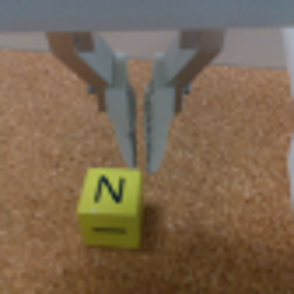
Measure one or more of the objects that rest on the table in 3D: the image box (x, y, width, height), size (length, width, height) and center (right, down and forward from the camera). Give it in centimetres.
yellow letter cube: [77, 168, 67, 80]; [3.6, 3.5, 3.6]; [-2.1, 3.8, 22.8] cm

